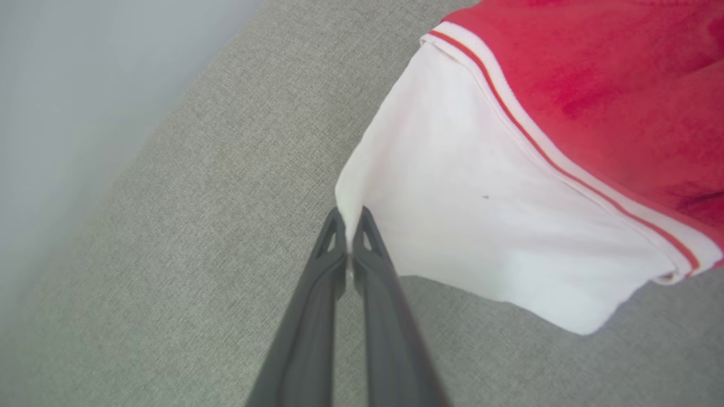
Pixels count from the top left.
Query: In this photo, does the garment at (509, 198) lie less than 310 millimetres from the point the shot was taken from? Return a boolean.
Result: True
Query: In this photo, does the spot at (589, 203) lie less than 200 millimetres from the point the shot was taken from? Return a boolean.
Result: True
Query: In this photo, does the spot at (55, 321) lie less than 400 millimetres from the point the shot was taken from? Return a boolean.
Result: True
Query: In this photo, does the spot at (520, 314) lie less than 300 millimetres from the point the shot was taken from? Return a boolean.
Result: True
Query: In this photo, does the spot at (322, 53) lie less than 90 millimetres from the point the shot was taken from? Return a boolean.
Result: False
